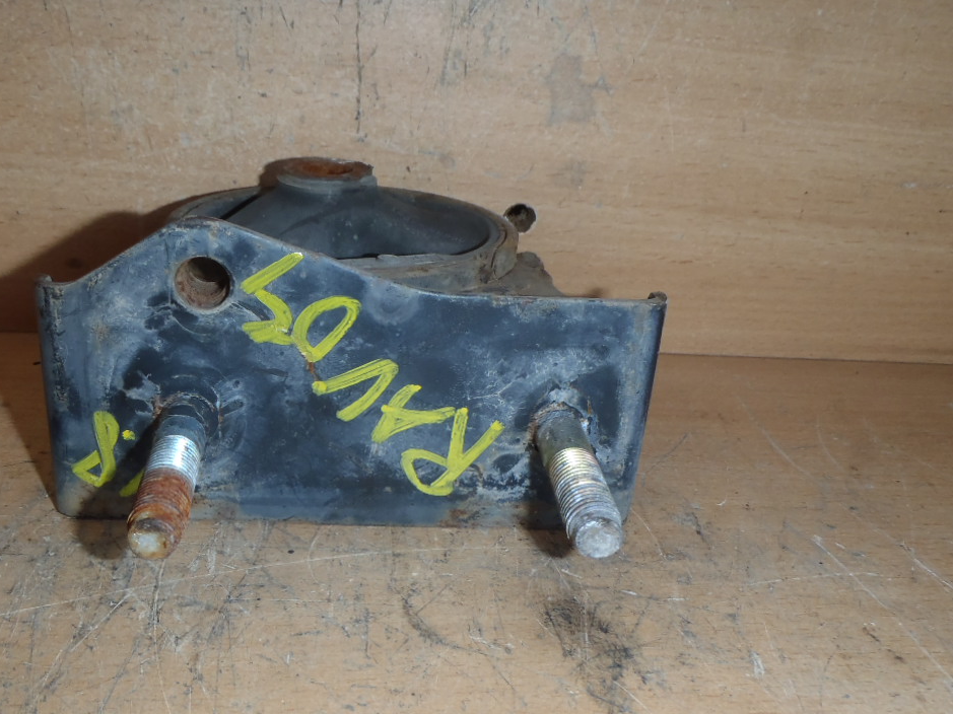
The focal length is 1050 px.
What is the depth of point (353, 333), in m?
0.23
